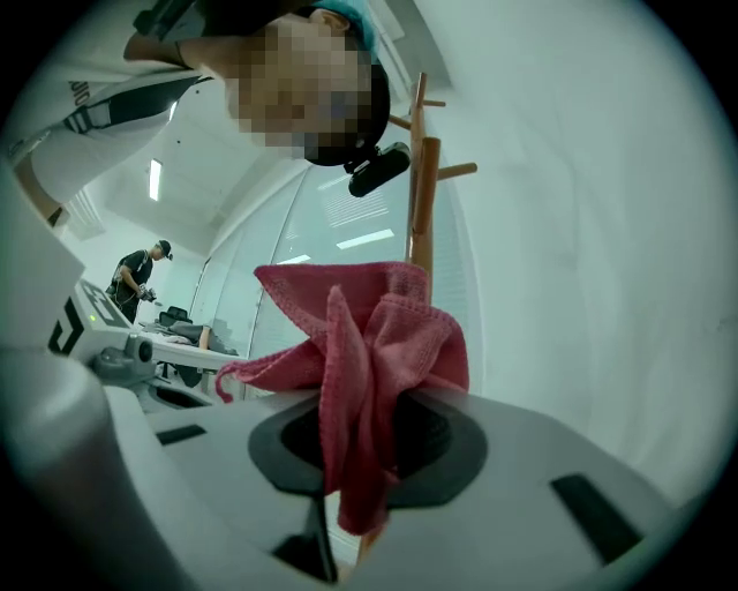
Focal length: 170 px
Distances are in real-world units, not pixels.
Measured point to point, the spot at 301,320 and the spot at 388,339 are 48 millimeters apart.
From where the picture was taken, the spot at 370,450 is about 77 millimeters away.
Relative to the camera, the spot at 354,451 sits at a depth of 75 millimeters.
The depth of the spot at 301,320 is 89 millimeters.
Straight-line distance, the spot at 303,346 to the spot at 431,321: 69 millimeters.
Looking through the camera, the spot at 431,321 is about 88 millimeters away.
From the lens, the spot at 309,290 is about 97 millimeters away.
